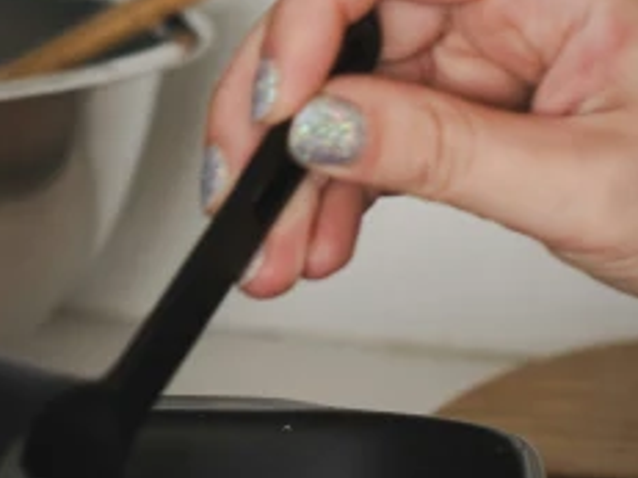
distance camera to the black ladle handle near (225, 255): 43 in.
